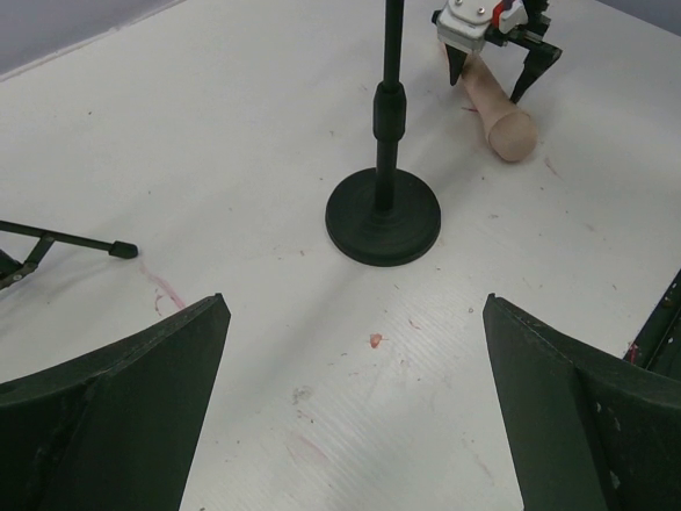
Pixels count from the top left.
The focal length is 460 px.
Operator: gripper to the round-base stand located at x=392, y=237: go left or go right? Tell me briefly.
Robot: From what I can see, right.
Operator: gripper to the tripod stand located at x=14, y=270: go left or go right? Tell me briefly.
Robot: From what I can see, left.
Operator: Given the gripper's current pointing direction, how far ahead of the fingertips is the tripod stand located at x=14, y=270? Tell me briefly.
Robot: 5.7 inches forward.
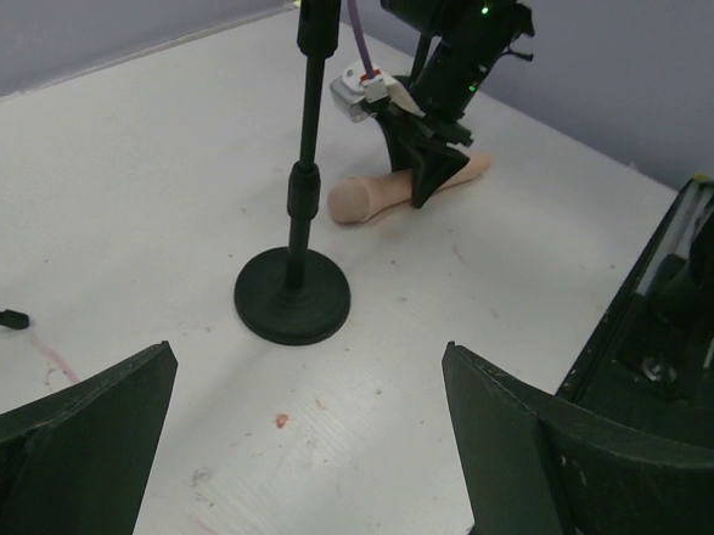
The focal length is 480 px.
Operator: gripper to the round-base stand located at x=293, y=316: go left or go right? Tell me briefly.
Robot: From what I can see, left.
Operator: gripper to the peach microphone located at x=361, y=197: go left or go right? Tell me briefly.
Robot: From what I can see, right.
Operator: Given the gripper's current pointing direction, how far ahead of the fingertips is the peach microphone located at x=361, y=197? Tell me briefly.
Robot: 12.6 inches forward.
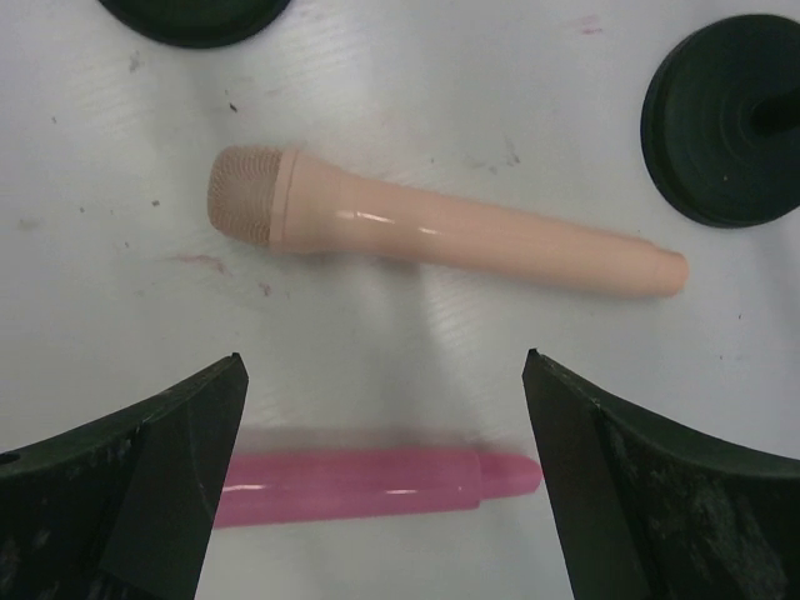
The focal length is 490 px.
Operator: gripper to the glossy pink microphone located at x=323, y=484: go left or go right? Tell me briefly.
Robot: From what I can see, left.
